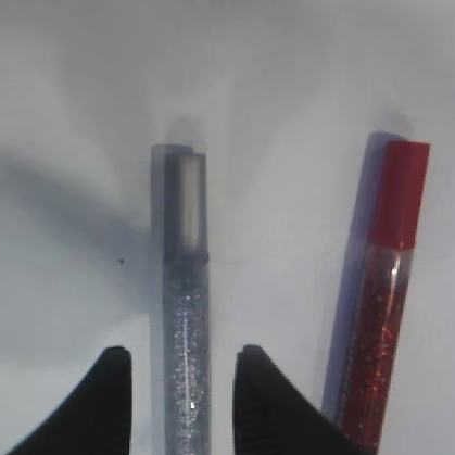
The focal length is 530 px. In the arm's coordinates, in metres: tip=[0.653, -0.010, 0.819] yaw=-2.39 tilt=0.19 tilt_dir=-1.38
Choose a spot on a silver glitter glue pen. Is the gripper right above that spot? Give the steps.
Silver glitter glue pen: pixel (185, 357)
Going straight down, the gripper lands at: (167, 319)
Error right in the image: about 0.005 m
Error up in the image: about -0.013 m
Image right, in the arm's axes = (cos(yaw), sin(yaw)) = (cos(-2.39), sin(-2.39)) = (-0.731, -0.683)
Image up, in the arm's axes = (-sin(yaw), cos(yaw)) = (0.683, -0.731)
Move = error right * image right + error up * image up = 0.005 * (-0.731, -0.683) + (-0.013) * (0.683, -0.731) = (-0.013, 0.006) m
Goal = tip + move = (0.653, -0.010) + (-0.013, 0.006) = (0.640, -0.004) m
Length of the move = sqrt((-0.013)^2 + 0.006^2) = 0.014 m
Lined up (within 0.02 m)? 0.014 < 0.02, so yes
